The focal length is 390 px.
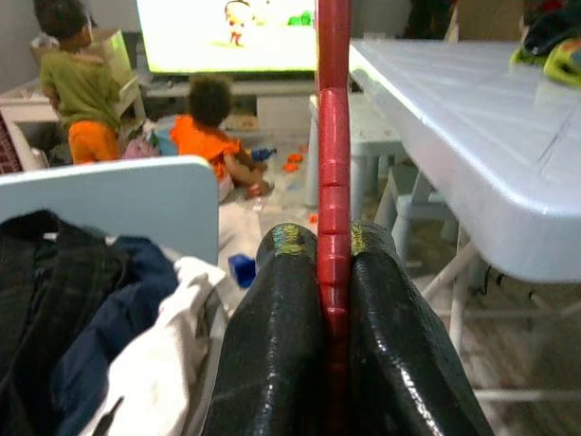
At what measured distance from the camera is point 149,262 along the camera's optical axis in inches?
14.79

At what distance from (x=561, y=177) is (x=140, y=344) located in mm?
295

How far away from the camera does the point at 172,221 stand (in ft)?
1.69

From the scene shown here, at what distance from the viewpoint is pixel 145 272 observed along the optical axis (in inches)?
14.24

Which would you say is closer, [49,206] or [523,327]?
[49,206]

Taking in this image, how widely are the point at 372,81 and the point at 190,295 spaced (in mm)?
414

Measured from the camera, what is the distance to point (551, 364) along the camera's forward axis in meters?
0.99

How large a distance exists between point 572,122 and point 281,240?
14.24 inches

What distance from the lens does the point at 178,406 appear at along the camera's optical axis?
0.785ft

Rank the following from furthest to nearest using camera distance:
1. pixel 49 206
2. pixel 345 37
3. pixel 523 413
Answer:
1. pixel 523 413
2. pixel 49 206
3. pixel 345 37

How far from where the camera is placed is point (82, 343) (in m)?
0.26

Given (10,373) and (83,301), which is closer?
(10,373)

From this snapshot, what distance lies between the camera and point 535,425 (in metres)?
0.86

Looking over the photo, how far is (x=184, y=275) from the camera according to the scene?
36.1cm

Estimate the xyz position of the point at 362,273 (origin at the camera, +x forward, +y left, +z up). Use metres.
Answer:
(0.069, -0.013, -0.010)

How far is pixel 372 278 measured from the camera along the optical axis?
67 mm

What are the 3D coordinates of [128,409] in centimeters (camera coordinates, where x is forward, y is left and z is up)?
(23.8, 10.0, -11.8)

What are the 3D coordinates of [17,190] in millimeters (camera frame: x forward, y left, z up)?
(437, 307, 32)

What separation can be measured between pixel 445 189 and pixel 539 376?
37.00 inches

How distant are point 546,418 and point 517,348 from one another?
192 mm

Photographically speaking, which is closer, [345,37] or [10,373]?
[345,37]

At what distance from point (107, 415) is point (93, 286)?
0.352 feet

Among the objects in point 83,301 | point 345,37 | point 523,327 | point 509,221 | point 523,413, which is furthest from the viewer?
point 523,327
